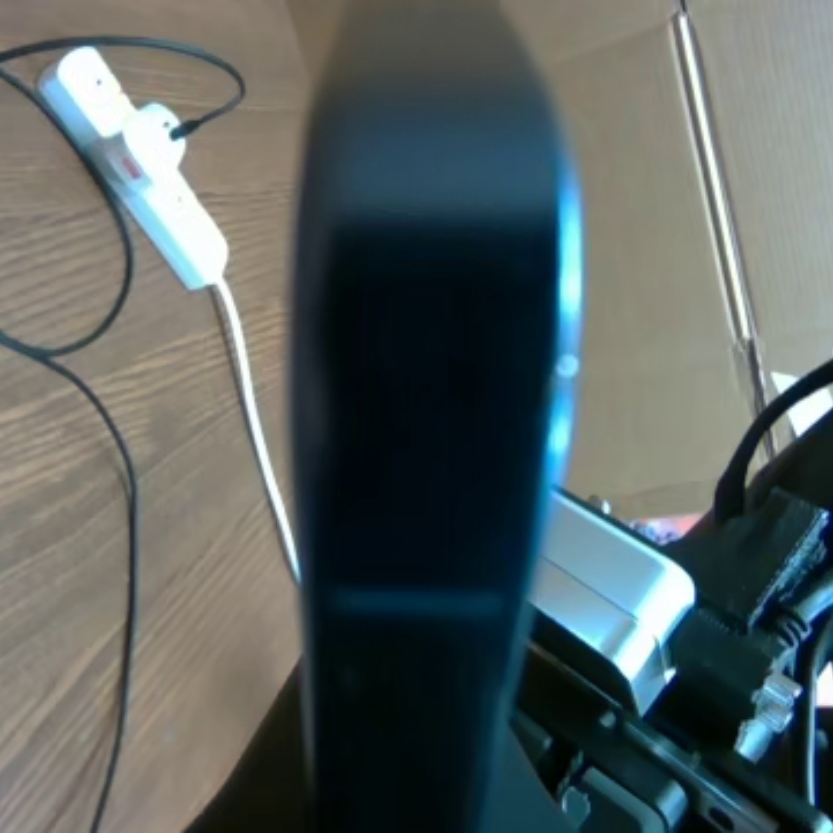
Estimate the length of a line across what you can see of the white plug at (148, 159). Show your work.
Physical span ≈ 20.3 cm
Edge pixels: (66, 53), (226, 260)
Span in pixels = √((226 - 66)² + (260 - 53)²) = 262 px
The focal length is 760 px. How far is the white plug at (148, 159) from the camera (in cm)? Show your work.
Depth = focal length · physical span / span in pixels = 760 · 20.3 / 262 = 58.9 cm
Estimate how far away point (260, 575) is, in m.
0.679
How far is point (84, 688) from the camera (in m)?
0.486
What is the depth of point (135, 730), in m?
0.517
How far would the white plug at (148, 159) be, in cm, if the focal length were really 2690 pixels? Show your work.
Depth = focal length · physical span / span in pixels = 2690 · 20.3 / 262 = 208.4 cm
